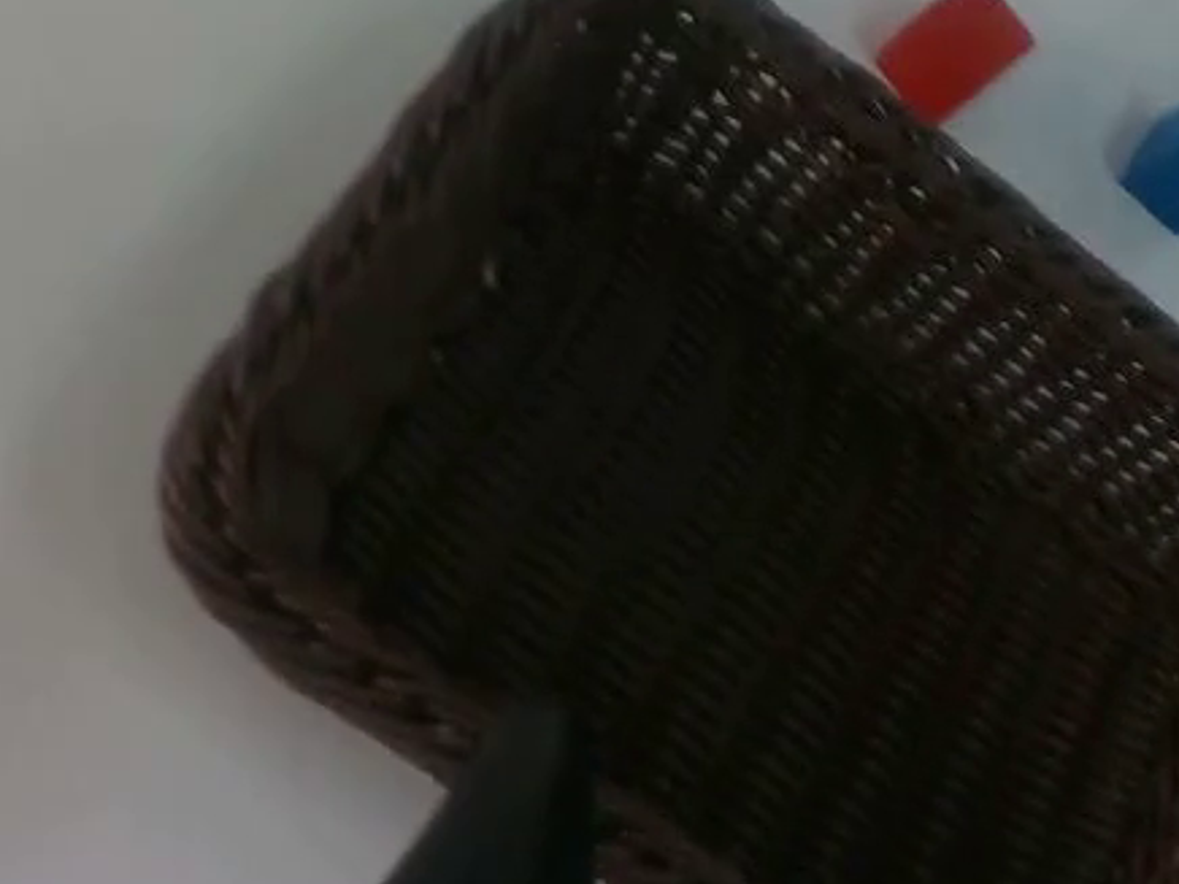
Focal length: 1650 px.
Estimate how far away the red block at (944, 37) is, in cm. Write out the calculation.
Physical size ≈ 2.7 cm
Opposite edges: (923, 12), (984, 84)
Apparent size = √((984 − 923)² + (84 − 12)²) = 94 px
Depth = focal length × physical size ÷ apparent size = 1650 × 2.7 ÷ 94 = 47.4 cm
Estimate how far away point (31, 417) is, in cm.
36.0
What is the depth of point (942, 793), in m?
0.417
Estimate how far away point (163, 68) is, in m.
0.399
